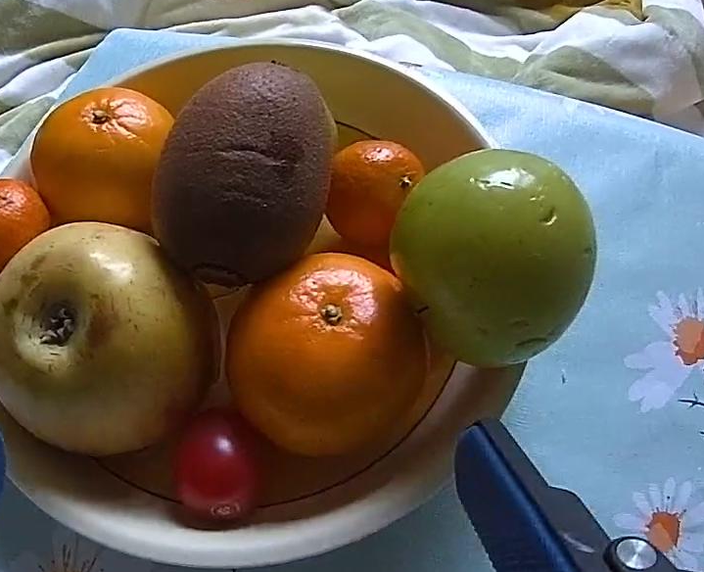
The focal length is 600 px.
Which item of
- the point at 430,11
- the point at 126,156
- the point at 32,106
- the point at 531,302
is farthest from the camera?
the point at 430,11

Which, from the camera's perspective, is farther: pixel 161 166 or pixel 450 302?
pixel 161 166

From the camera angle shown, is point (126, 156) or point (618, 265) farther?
point (618, 265)

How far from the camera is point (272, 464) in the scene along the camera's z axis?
0.171 meters

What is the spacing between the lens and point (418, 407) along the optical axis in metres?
0.175

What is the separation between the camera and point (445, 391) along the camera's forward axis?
6.94 inches

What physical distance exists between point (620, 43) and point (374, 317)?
1.371 ft

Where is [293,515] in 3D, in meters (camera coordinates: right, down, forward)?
(-0.015, 0.065, 0.162)

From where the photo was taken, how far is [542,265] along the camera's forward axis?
13.2cm

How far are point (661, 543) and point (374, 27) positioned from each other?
500 millimetres

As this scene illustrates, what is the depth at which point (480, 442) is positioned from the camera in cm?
10.9

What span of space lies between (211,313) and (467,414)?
0.078 m

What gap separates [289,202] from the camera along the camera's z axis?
0.157 m

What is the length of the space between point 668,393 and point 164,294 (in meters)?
0.177

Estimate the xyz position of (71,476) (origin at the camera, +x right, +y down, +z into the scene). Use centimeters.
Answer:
(-8.2, 5.9, 16.1)

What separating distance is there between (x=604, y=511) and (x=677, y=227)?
0.401 feet

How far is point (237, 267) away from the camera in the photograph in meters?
0.160

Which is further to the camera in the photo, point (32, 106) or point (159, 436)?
point (32, 106)

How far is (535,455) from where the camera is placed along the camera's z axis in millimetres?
189

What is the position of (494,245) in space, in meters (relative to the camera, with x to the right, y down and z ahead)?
(0.032, -0.009, 0.132)

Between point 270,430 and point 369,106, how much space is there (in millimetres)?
135

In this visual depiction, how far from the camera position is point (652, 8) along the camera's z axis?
19.06 inches

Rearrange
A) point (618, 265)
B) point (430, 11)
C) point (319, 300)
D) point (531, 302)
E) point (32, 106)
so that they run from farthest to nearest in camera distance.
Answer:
point (430, 11) > point (32, 106) > point (618, 265) > point (319, 300) > point (531, 302)
